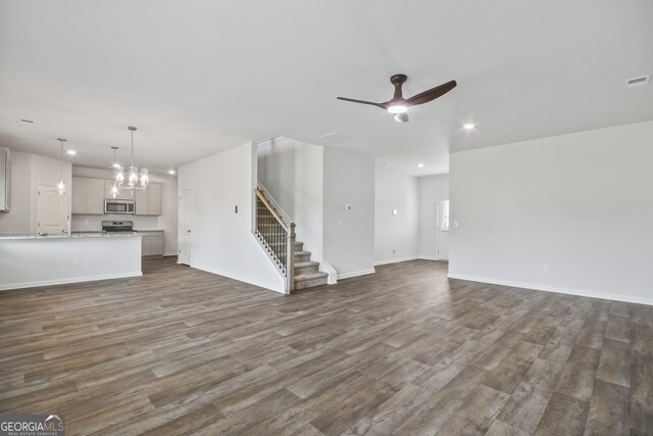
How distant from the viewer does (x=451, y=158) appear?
655 centimetres

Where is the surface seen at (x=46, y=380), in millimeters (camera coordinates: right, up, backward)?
(-2182, -1264, -2289)

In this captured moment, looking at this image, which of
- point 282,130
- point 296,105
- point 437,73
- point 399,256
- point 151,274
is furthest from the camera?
point 399,256

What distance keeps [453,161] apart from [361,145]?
219cm

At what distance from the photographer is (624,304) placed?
4.48m

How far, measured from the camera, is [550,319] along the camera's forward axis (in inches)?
151

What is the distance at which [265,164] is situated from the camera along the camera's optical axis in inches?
292

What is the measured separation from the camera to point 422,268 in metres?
7.92

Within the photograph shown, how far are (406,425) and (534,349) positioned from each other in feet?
6.28

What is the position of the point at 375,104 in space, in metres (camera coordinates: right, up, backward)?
(0.51, 1.16, -3.02)

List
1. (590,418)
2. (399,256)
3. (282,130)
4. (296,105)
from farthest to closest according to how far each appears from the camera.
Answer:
1. (399,256)
2. (282,130)
3. (296,105)
4. (590,418)

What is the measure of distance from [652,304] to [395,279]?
394cm

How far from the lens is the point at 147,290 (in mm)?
5211

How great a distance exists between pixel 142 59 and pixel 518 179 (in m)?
6.25

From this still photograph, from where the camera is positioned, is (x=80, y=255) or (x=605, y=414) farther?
(x=80, y=255)

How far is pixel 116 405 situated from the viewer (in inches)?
78.7

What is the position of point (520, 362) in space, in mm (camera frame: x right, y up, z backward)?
(1763, -1314, -2664)

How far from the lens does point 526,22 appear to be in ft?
7.39

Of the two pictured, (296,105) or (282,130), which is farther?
(282,130)

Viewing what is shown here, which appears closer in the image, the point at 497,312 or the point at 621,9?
the point at 621,9

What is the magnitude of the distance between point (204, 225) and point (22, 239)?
3.13m

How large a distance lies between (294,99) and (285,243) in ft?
9.52

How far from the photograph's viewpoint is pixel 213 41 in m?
2.54
